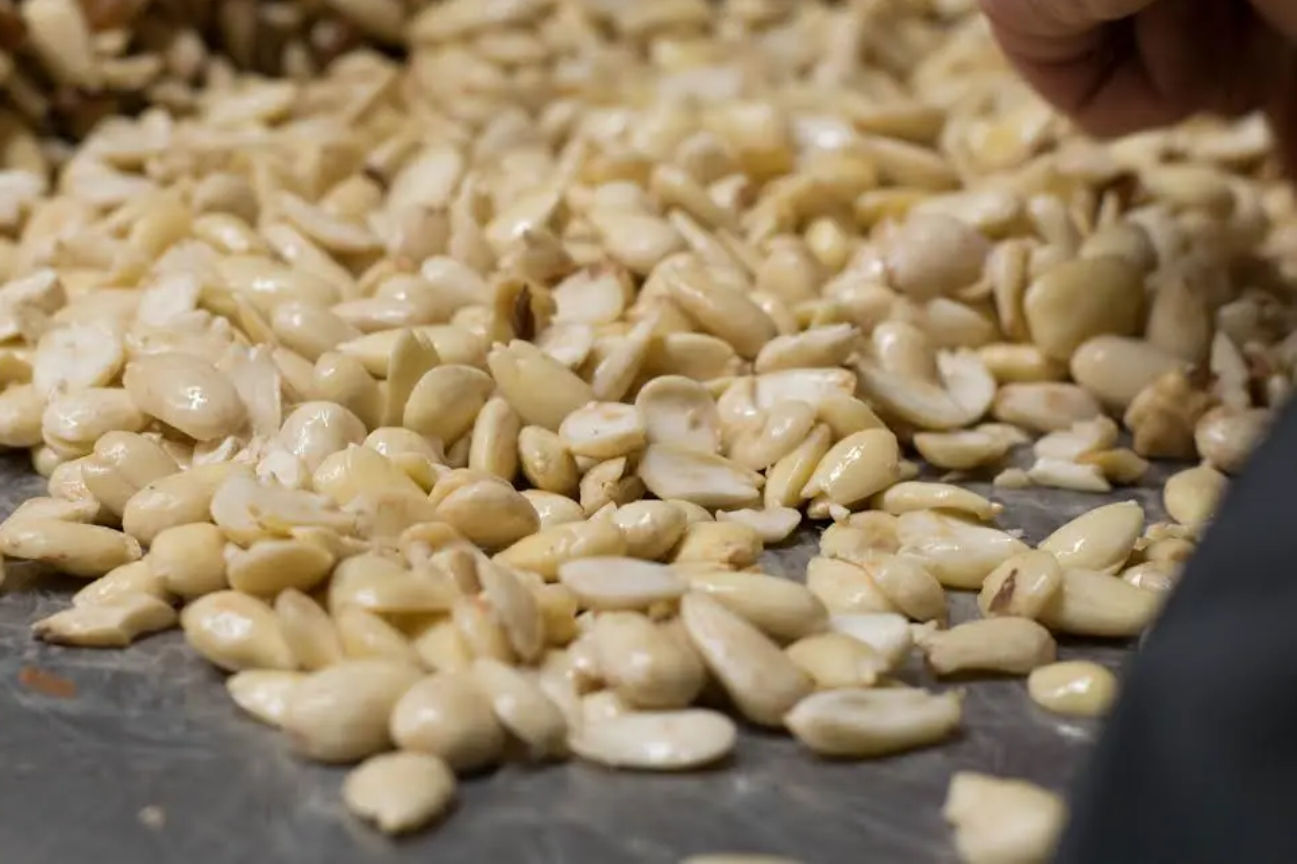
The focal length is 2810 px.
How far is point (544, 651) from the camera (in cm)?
36.8
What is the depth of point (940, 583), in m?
0.39
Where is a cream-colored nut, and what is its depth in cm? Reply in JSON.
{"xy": [873, 721], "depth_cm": 35.3}
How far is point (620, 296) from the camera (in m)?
0.46
